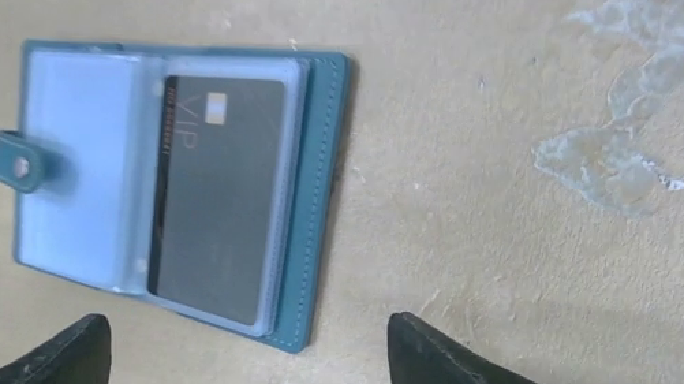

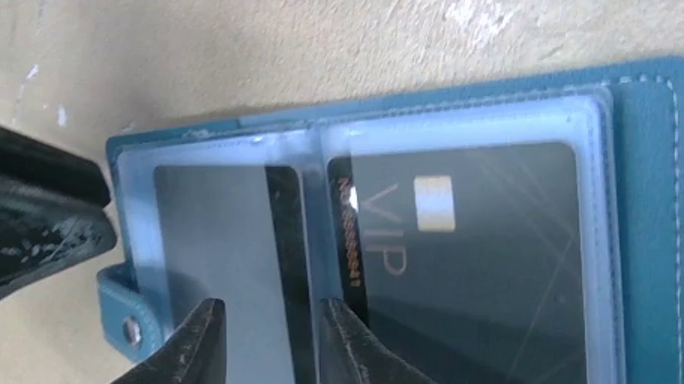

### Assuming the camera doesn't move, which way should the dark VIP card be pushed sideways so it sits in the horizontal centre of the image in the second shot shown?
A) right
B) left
B) left

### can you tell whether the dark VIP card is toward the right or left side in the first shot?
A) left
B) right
A) left

